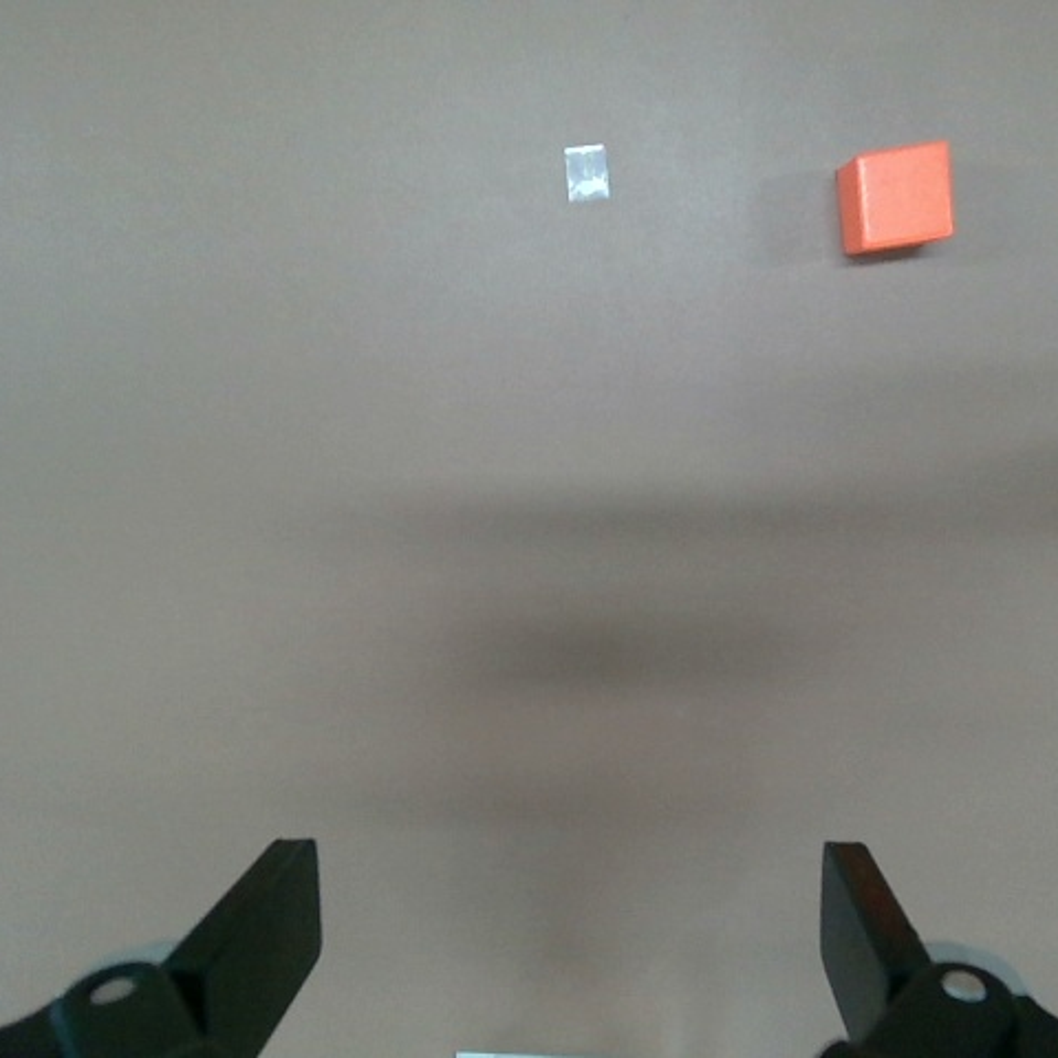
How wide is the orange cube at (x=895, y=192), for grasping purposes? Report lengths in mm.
It's about 60 mm across.

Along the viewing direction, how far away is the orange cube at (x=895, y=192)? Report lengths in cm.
Depth: 46.2 cm.

